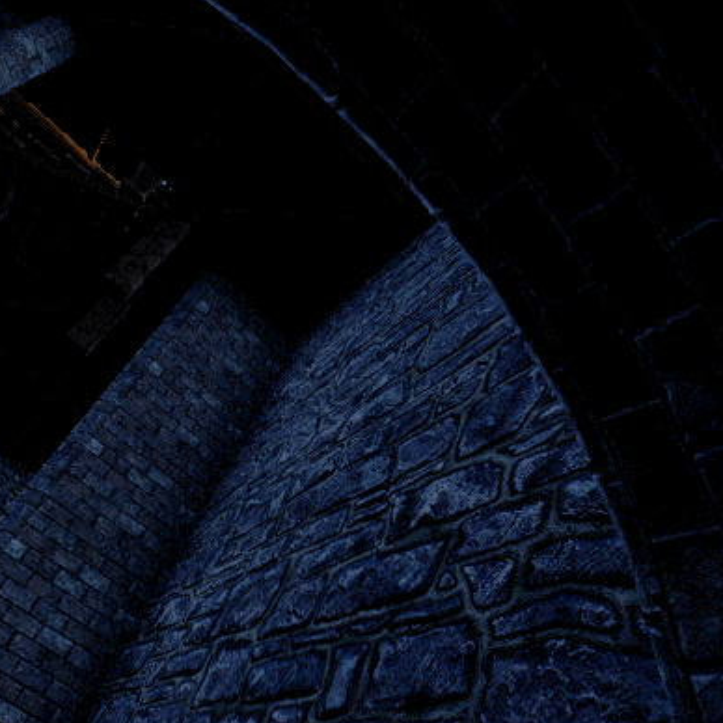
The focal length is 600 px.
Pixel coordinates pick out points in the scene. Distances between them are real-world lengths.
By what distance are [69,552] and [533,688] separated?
539 centimetres

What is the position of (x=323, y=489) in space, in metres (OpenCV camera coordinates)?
(-0.32, 1.05, 4.71)

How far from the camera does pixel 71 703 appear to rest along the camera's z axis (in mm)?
5143

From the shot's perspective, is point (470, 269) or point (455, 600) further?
point (470, 269)

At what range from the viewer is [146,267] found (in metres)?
7.72

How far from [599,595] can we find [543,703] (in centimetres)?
43

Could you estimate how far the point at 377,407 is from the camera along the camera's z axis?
509 centimetres

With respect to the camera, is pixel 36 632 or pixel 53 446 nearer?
pixel 36 632

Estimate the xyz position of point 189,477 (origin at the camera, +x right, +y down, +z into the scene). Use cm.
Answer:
(-222, 151, 731)

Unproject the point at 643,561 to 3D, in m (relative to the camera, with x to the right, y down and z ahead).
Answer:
(0.74, 0.54, 1.64)

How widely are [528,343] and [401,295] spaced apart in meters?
5.13

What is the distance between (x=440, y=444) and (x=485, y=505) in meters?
0.83

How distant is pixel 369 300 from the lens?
312 inches

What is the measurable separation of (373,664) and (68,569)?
4425 mm

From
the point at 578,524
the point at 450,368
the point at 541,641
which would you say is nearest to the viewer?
the point at 541,641

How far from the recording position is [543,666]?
2.12m

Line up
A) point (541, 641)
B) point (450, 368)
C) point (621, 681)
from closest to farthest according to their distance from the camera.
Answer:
point (621, 681), point (541, 641), point (450, 368)

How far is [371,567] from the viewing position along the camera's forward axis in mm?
3384

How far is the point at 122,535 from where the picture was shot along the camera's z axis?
20.8 feet

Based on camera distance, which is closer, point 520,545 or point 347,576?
point 520,545

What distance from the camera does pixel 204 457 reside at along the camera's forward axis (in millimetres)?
7614

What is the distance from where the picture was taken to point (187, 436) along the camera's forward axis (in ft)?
24.9

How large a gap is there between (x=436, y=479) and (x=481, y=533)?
683mm
